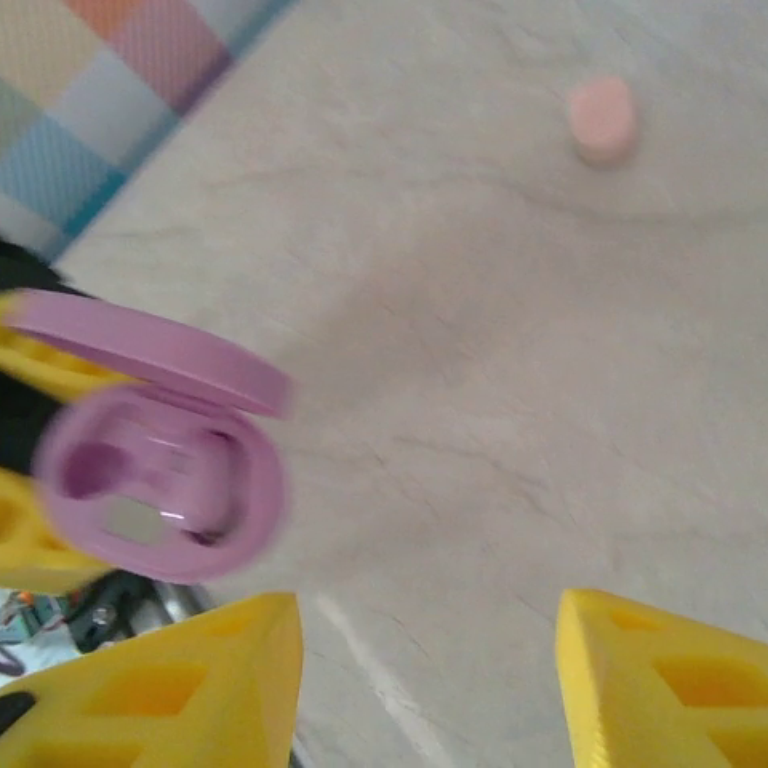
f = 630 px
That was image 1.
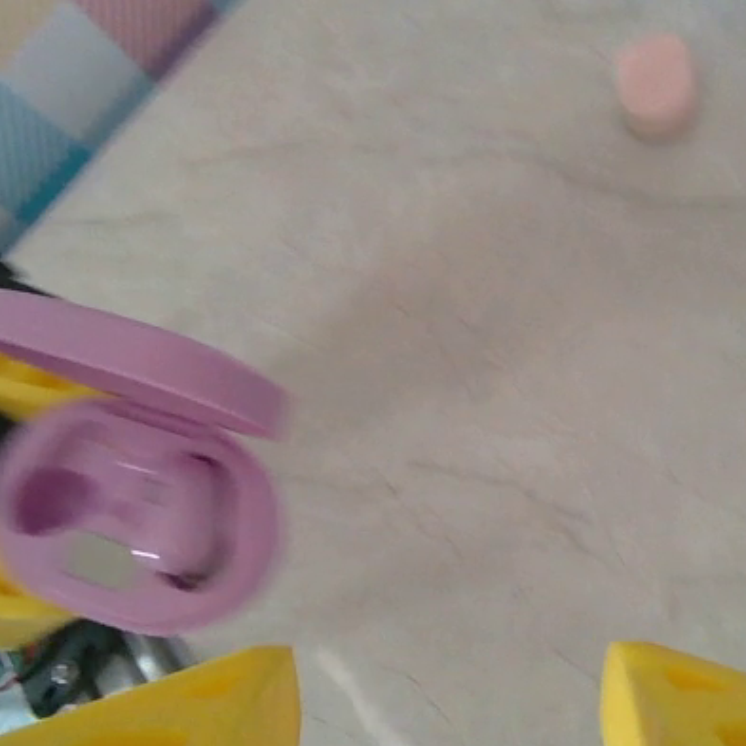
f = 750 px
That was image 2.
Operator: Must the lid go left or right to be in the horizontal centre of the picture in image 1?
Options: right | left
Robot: right
